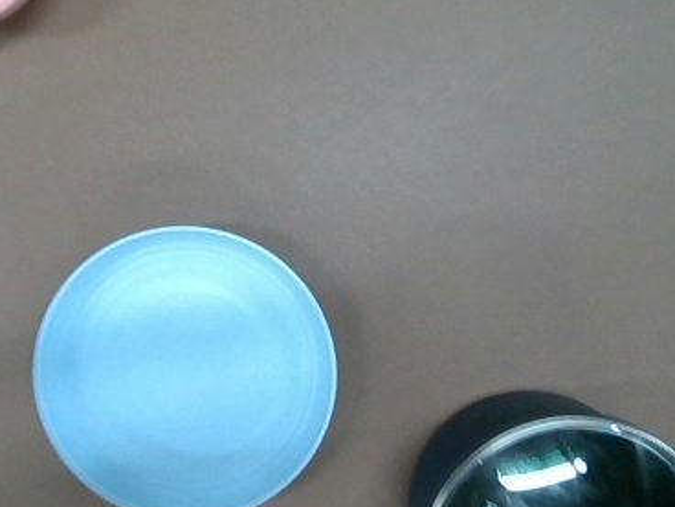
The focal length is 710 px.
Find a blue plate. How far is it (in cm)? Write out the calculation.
Location: (184, 366)
Opposite edges: (33, 373), (336, 373)
Span in pixels = 336 - 33 = 303 px
Actual span: about 19.9 cm
Distance = focal length * actual span / span in pixels = 710 * 19.9 / 303 = 46.6 cm
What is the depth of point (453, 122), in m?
0.46
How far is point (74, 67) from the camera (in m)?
0.46
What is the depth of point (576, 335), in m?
0.48
